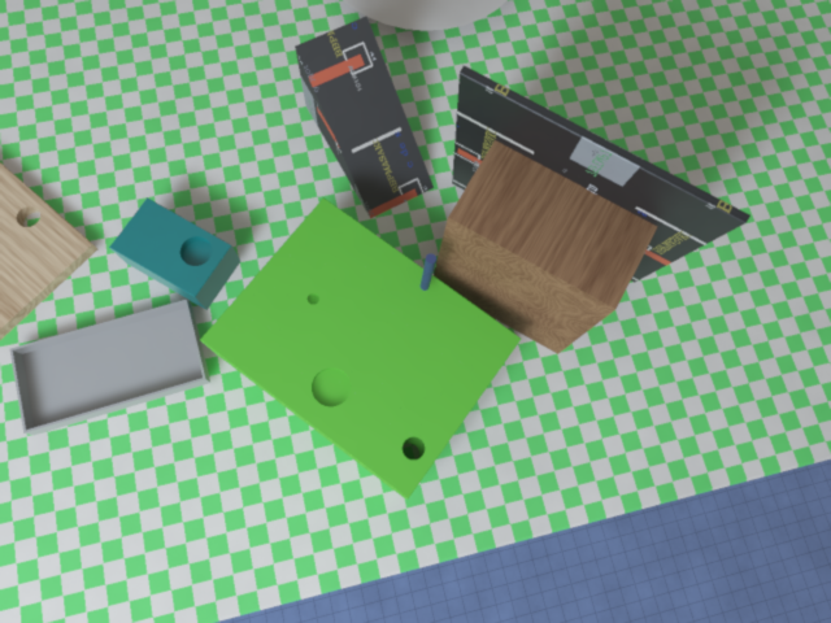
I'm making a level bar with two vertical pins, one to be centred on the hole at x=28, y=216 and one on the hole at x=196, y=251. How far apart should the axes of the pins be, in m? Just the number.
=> 0.14
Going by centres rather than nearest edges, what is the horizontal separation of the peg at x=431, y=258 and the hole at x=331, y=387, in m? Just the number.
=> 0.09
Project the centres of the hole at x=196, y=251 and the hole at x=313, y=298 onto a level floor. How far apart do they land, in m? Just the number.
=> 0.10
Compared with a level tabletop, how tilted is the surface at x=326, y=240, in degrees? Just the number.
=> 0
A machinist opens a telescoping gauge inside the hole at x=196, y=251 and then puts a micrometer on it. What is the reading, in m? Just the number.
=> 0.02
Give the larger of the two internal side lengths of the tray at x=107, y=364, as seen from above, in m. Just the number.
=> 0.12
